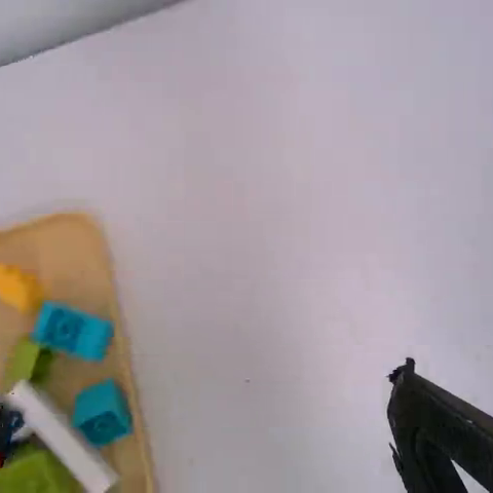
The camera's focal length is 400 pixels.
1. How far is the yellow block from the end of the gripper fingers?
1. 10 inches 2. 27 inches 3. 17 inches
1.
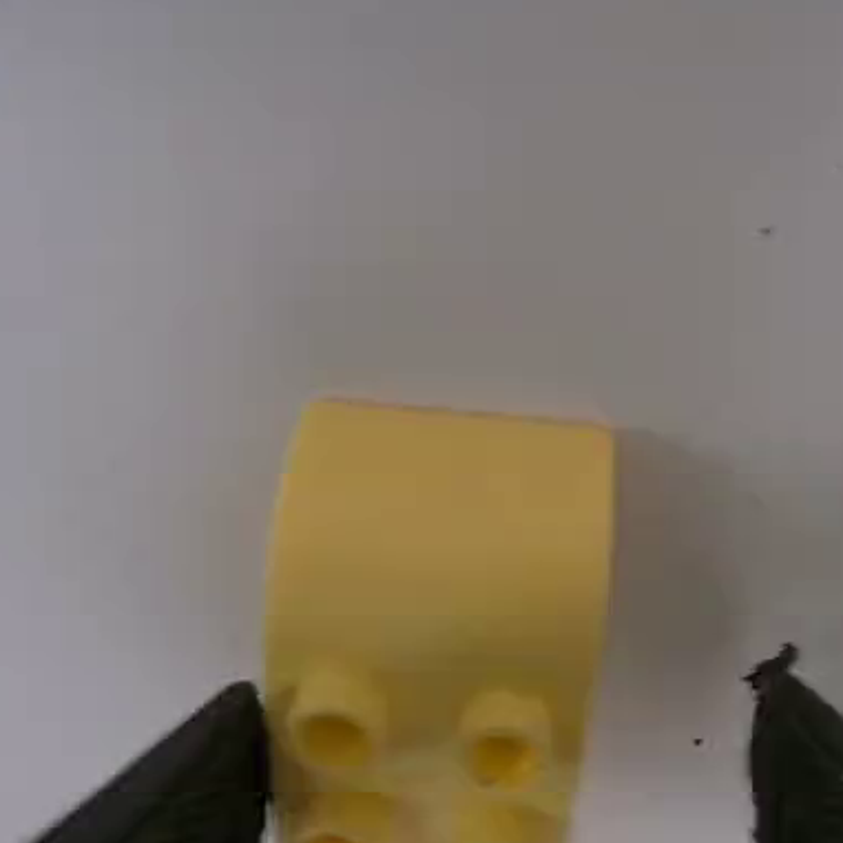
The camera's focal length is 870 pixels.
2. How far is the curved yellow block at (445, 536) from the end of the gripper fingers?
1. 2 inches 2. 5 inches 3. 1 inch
3.
